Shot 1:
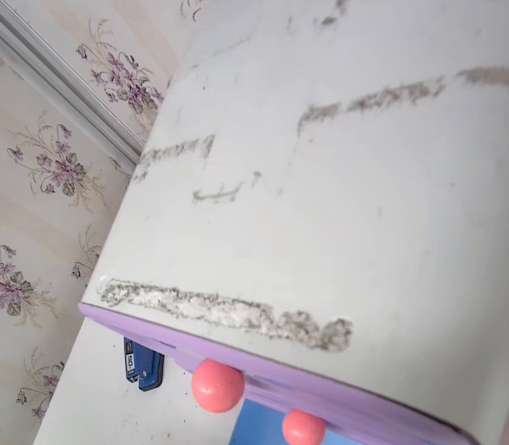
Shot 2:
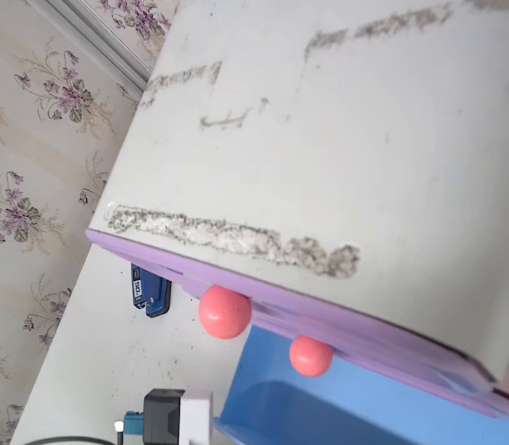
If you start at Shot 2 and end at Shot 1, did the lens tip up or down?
up
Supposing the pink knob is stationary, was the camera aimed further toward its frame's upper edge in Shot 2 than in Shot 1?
no
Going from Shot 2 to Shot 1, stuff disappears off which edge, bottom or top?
bottom
